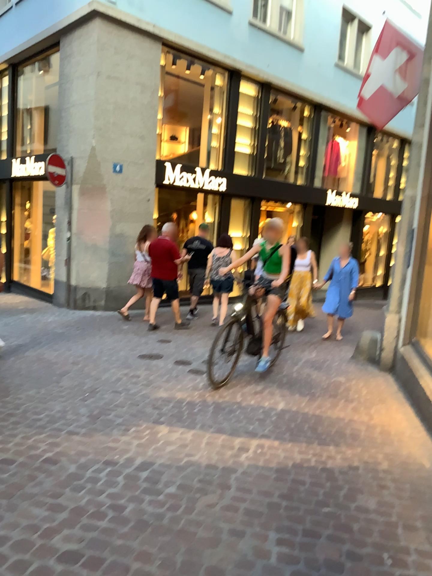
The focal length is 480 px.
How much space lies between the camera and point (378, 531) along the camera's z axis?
2375 millimetres

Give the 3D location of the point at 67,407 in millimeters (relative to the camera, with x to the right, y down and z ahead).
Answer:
(-1159, 986, 3758)

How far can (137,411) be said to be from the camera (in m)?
3.82

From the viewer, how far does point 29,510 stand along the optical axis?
2312 mm

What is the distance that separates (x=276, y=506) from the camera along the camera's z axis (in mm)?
2545

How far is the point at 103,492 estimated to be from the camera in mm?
2535

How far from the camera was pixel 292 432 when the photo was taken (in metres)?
3.67

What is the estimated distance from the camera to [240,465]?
3.01 m

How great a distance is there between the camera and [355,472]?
3.04 metres

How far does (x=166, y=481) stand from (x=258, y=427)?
1170mm

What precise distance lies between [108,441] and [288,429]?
138 centimetres

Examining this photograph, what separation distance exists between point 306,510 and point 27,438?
1.82m

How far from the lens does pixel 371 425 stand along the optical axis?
3.96 m

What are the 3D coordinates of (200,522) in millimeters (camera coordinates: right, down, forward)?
(-73, 1173, 2336)

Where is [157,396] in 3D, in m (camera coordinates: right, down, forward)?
(-0.51, 1.02, 4.27)
